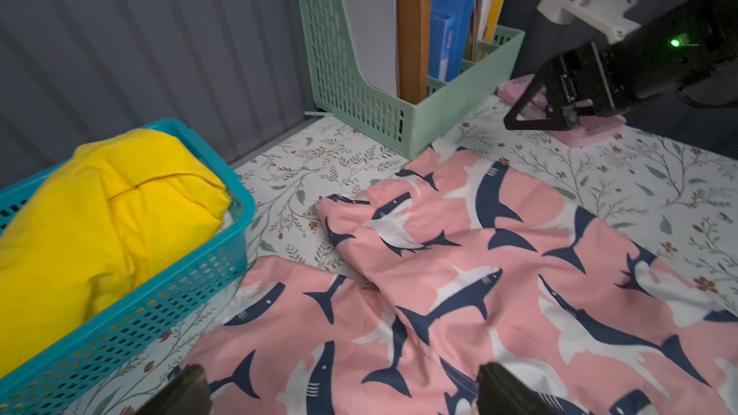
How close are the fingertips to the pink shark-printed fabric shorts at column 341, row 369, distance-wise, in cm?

20.1 cm.

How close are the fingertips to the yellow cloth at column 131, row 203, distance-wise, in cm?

26.4 cm.

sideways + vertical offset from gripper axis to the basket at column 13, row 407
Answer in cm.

Left by 26.9 cm / down by 14.5 cm.

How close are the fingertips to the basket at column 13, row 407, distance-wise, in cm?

31.6 cm.

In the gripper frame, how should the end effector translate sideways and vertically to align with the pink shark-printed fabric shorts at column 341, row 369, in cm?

Right by 0.2 cm / down by 16.1 cm.

